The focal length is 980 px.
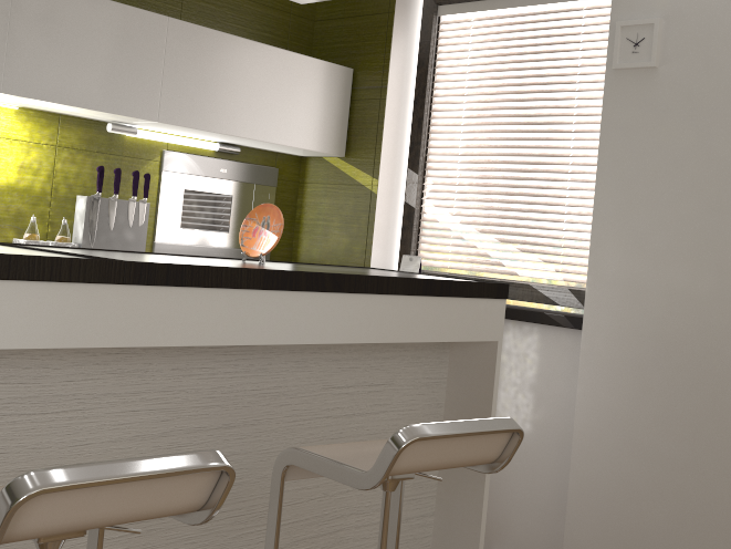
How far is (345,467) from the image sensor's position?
2.16m

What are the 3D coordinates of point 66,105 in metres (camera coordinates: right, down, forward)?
(-1.12, -0.63, 3.73)

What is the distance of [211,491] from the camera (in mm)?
1734

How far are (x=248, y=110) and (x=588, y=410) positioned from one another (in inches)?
76.4

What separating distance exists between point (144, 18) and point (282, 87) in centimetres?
75

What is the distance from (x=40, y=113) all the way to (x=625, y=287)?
240cm

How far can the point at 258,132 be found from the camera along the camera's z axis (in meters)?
4.37

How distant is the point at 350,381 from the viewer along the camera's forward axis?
3099 mm

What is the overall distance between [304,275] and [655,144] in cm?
156

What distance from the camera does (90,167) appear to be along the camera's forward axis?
13.7ft

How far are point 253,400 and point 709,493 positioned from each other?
1608 mm

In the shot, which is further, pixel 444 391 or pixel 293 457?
pixel 444 391

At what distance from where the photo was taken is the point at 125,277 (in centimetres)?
225

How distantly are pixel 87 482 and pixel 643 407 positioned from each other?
8.05 ft

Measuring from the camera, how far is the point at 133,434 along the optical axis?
2559 mm

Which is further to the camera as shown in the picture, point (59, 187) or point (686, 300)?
point (59, 187)

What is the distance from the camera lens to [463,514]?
133 inches

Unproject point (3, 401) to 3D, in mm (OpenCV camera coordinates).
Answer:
(-818, 285, 2308)

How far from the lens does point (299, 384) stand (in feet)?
9.67

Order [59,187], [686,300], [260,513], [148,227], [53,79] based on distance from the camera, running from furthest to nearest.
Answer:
[148,227], [59,187], [53,79], [686,300], [260,513]

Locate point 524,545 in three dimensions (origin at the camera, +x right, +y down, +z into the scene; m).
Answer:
(0.64, 1.08, 3.97)

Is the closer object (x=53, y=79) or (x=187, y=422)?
(x=187, y=422)

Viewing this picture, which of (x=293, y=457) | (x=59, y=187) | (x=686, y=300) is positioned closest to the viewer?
(x=293, y=457)
